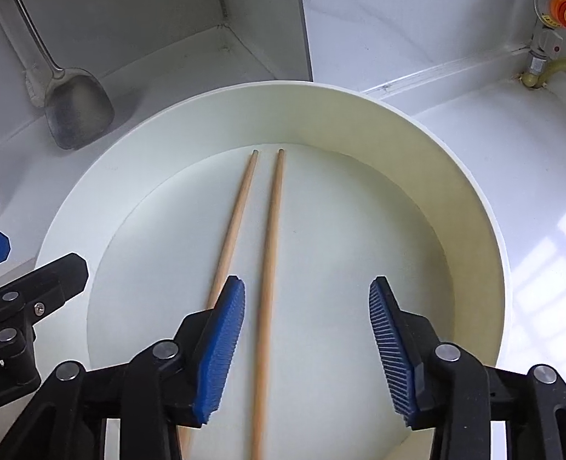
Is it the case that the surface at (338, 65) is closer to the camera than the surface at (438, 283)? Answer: No.
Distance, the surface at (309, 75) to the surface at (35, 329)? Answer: Roughly 0.268 m.
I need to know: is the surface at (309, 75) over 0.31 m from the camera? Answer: No.
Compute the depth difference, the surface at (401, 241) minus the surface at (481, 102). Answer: About -0.084 m.
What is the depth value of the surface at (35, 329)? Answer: About 0.167 m from the camera.
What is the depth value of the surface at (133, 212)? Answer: 0.265 m or so.
